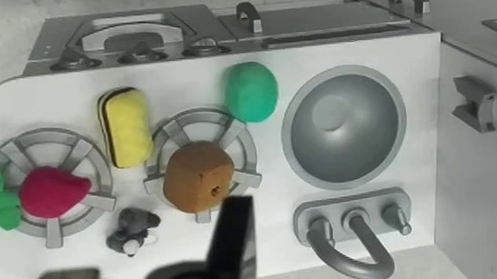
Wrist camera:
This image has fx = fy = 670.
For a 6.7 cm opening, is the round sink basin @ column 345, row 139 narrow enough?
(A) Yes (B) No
(B)
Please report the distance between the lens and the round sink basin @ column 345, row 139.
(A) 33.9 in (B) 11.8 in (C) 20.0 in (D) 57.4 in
(A)
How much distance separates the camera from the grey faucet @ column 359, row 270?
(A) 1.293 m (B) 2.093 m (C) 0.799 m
(C)
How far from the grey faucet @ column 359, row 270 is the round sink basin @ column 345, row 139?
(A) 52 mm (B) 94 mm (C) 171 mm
(C)
